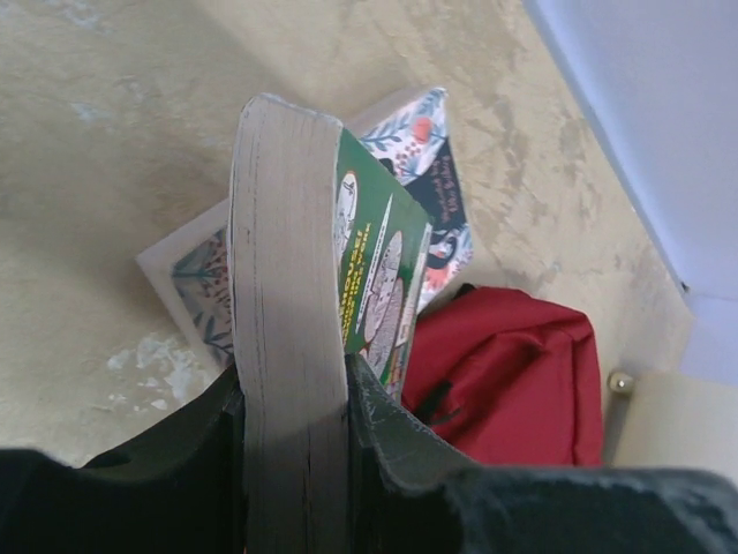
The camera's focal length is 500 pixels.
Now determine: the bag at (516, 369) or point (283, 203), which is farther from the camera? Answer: the bag at (516, 369)
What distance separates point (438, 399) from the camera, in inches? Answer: 13.2 in
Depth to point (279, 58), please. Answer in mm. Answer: 252 mm
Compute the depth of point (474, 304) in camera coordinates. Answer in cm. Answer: 35.2 cm
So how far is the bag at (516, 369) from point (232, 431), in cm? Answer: 31.8 cm
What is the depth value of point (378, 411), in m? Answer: 0.098 m
